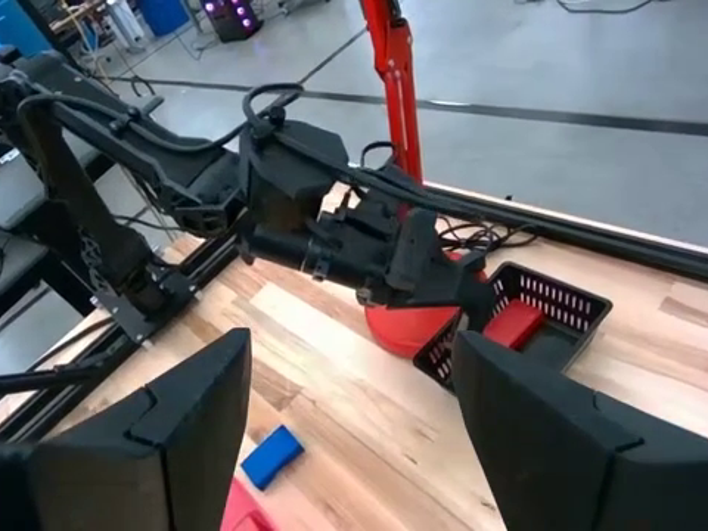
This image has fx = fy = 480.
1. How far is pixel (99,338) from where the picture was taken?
72.7 cm
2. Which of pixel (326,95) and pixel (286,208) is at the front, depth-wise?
pixel (286,208)
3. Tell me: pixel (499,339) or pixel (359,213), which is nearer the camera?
pixel (359,213)
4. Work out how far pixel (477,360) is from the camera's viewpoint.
9.4 cm
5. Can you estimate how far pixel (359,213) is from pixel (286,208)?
7.2 cm
